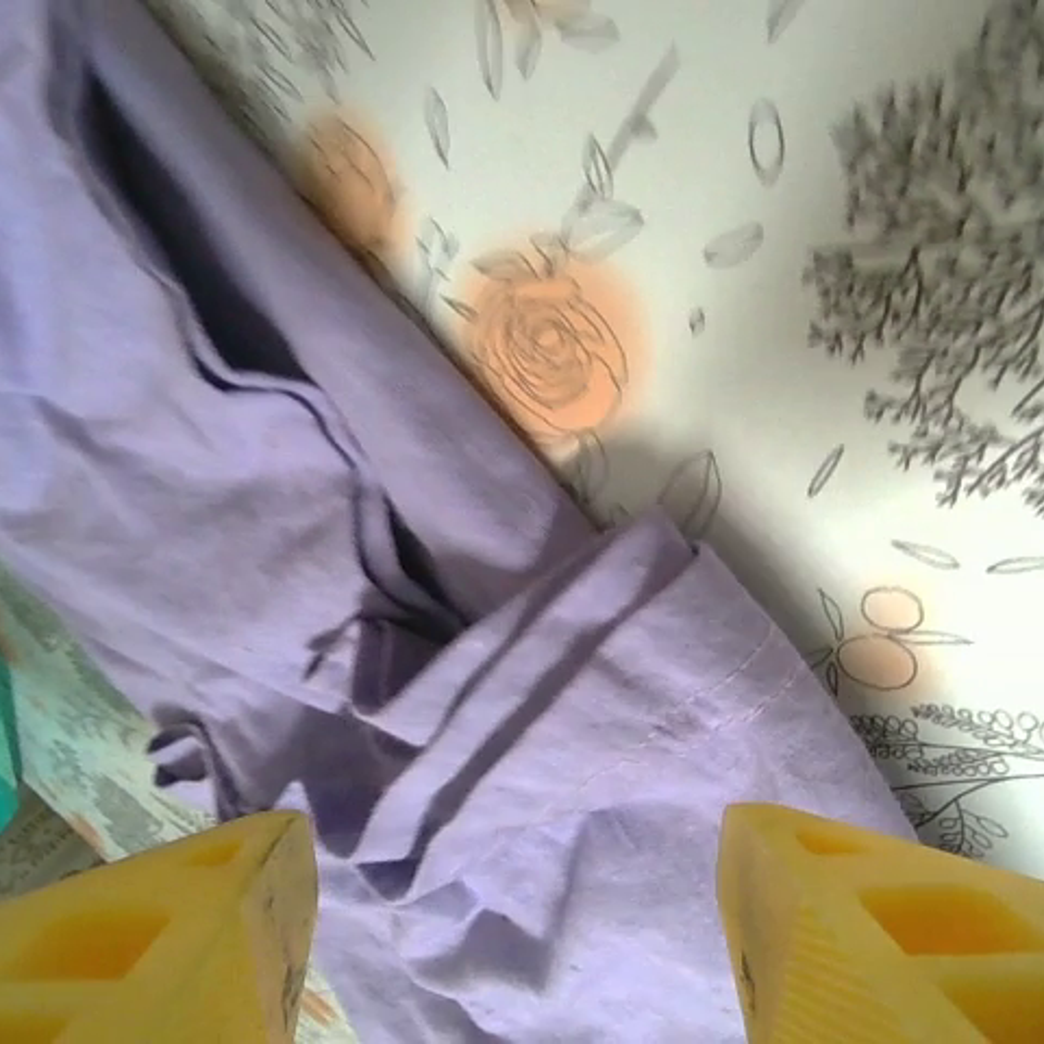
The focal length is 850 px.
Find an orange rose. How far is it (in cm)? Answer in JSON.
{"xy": [547, 353], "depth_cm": 12.6}
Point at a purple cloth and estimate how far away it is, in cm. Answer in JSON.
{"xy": [81, 309], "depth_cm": 17.4}
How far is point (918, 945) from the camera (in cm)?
7.2
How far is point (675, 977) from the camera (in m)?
0.180
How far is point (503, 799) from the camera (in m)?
0.155
